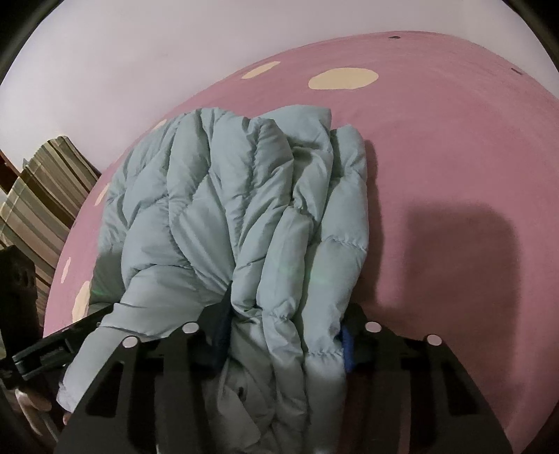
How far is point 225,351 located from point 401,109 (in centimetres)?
24.6

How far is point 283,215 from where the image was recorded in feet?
0.331

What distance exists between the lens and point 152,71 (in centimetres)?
43.9

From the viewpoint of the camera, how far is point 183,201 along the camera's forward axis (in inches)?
4.63

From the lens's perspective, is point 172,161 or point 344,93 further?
point 344,93

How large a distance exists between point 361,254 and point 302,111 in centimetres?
10.2

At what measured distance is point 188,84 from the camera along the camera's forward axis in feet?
1.648

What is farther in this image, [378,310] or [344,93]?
[344,93]

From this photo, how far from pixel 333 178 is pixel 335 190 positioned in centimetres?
1.1

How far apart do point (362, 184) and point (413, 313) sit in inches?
3.03

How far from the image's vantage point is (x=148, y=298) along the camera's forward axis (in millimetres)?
98

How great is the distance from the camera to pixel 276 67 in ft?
1.236

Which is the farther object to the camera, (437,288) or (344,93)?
(344,93)

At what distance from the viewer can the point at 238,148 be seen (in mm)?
108

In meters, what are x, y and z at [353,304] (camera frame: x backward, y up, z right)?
(-0.094, -0.035, 0.033)

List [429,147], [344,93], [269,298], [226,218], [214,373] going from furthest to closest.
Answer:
[344,93] > [429,147] > [226,218] > [269,298] > [214,373]

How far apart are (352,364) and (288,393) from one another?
35mm

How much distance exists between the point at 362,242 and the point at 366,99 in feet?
0.629

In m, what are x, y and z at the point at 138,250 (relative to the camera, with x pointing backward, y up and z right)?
(-0.116, -0.013, -0.092)

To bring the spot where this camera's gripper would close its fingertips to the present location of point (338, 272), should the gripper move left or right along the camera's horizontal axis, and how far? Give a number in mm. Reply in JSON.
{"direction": "right", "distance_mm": 24}

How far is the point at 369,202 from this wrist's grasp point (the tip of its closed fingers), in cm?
8.0

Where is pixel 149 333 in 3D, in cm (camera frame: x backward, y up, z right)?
(-8.4, -5.2, -6.6)

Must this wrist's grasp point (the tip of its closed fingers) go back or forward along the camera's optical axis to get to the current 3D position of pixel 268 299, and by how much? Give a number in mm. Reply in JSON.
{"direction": "back", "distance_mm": 39}

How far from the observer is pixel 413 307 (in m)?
0.093

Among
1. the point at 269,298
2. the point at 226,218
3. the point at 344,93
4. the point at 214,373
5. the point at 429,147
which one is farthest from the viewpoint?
the point at 344,93

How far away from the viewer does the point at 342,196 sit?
109mm

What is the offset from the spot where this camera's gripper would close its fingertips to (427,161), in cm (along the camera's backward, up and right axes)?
(-0.4, 8.9, 11.0)
